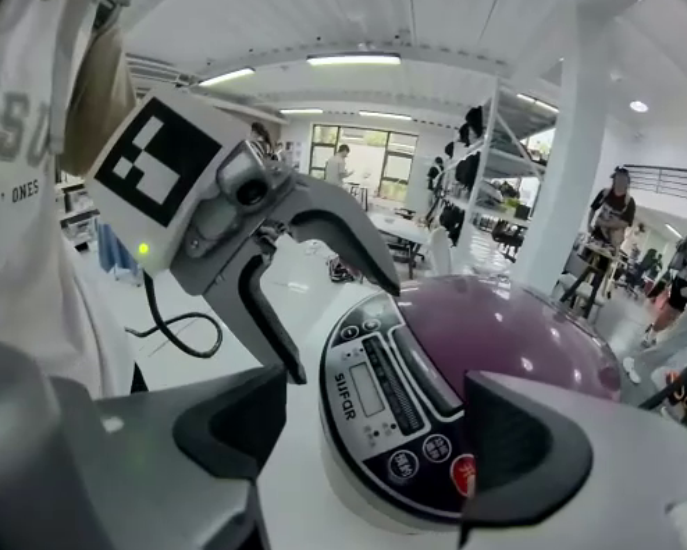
- Depth-wise, the spot at (391, 408) or the spot at (556, 178): which comes first?
- the spot at (391, 408)
- Which is closest to the camera between the spot at (330, 423) and the spot at (559, 261)?
- the spot at (330, 423)
- How much distance separates the camera from the spot at (251, 229)?
- 5.0 inches
